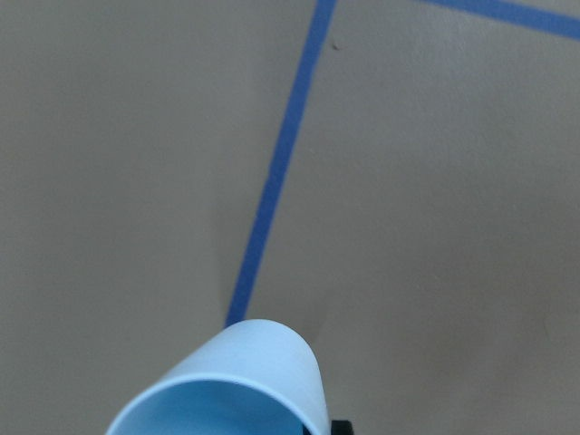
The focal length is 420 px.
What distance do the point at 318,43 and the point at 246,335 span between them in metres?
0.161

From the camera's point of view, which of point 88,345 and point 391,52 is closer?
point 391,52

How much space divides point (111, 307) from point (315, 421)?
0.166m

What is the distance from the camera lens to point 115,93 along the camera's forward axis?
0.248m

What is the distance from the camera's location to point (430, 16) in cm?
22.5

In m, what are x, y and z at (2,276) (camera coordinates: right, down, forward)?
(-0.180, 0.038, 0.260)

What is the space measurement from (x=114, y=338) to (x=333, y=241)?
0.474ft

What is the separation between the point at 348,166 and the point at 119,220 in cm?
13.9

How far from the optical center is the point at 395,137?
0.230 meters

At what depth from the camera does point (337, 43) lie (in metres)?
0.231

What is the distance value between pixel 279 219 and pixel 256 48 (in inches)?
3.86

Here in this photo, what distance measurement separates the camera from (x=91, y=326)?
25.4 cm

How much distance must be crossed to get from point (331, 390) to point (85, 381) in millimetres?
150

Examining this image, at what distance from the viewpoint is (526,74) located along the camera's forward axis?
221 millimetres

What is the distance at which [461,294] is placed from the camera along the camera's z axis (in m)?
0.228

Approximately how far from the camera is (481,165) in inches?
8.86

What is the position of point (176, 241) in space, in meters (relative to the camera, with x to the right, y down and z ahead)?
(-0.067, 0.015, 0.246)

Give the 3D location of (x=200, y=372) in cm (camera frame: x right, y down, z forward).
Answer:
(-3.0, 5.2, 13.8)

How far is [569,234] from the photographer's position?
0.221 m
